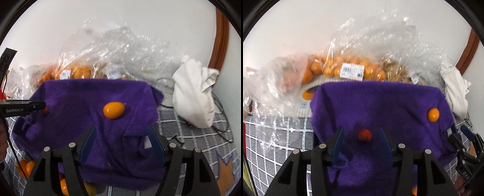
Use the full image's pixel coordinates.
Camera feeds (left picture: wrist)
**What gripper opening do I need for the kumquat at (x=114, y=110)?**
41 mm.

